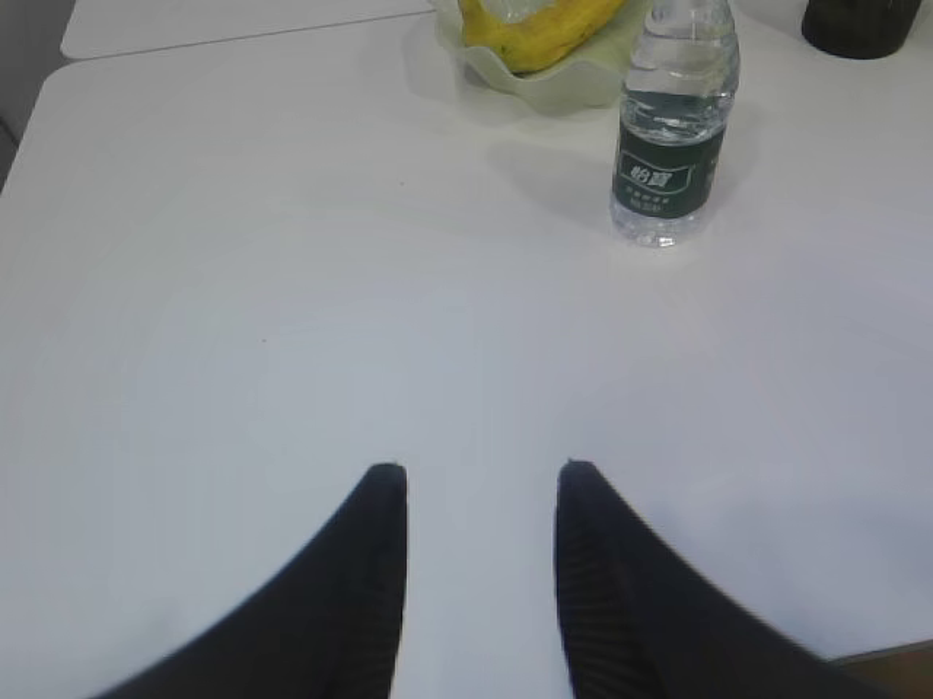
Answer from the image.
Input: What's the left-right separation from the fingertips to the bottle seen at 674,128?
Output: 10.6 cm to the right
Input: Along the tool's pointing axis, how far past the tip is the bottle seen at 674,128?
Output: 30.1 cm
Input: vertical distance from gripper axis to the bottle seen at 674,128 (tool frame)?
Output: 3.6 cm up
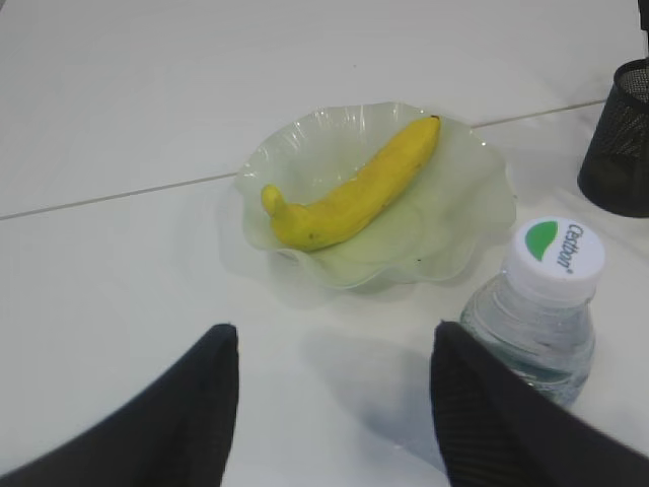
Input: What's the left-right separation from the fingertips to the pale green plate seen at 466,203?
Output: 11.3 cm to the right
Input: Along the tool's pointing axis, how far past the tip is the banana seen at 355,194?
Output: 29.5 cm
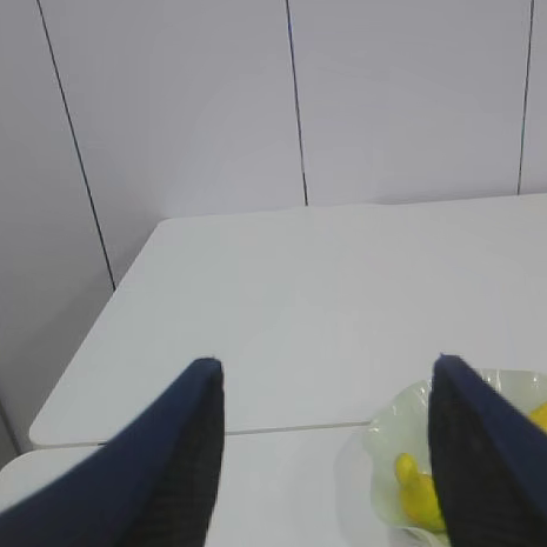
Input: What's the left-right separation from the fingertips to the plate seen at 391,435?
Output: 5.9 cm to the right
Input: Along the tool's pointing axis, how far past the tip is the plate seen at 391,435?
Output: 29.6 cm
